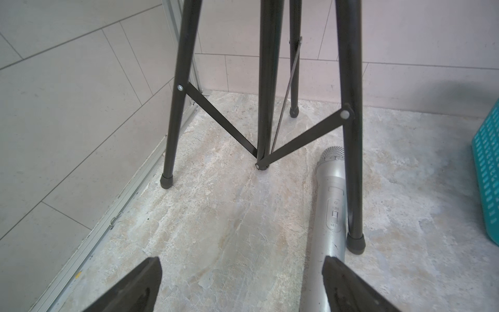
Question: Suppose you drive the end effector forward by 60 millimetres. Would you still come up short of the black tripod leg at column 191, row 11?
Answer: yes

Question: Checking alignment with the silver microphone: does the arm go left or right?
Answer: right

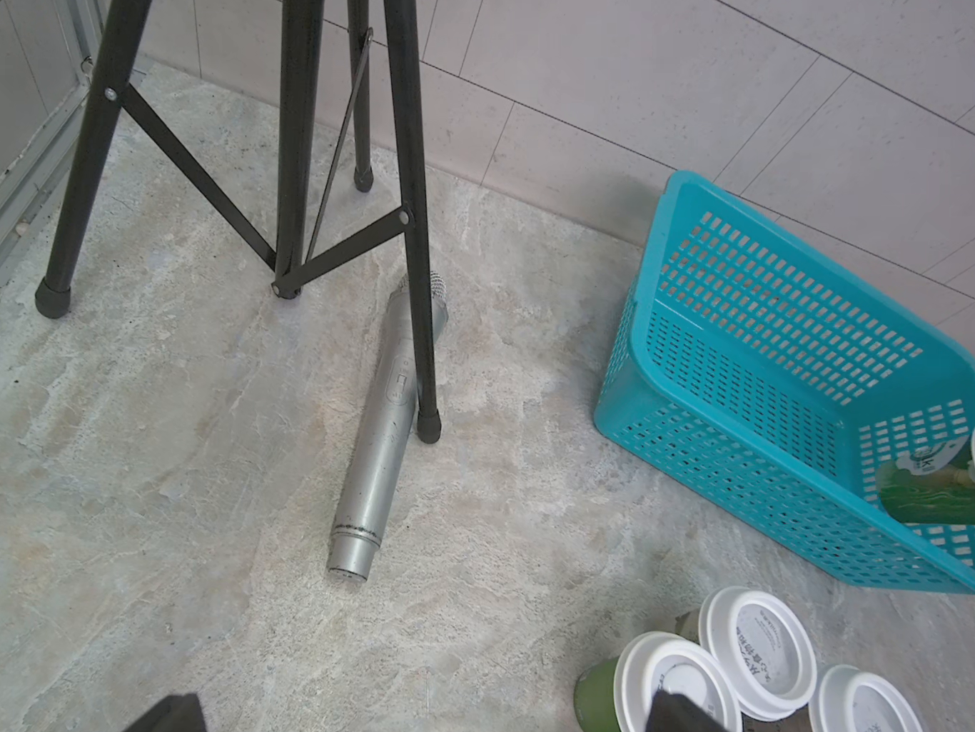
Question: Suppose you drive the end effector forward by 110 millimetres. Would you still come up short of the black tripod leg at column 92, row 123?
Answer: yes

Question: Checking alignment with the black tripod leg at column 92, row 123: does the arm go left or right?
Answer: left

